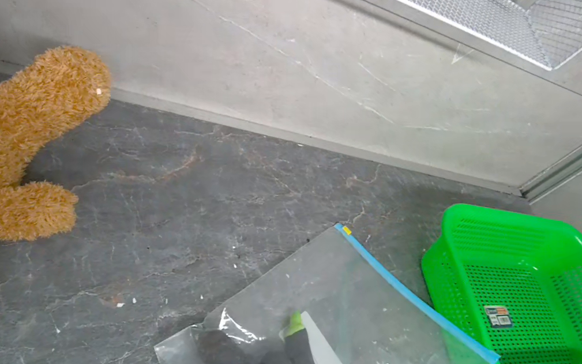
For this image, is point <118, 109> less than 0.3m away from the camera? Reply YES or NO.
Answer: NO
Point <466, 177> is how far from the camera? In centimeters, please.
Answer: 84.7cm
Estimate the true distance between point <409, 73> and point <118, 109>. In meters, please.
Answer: 0.433m
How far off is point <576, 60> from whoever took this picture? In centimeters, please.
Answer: 65.1cm
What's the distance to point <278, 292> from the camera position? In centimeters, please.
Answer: 48.3cm
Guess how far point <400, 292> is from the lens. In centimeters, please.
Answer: 56.7cm
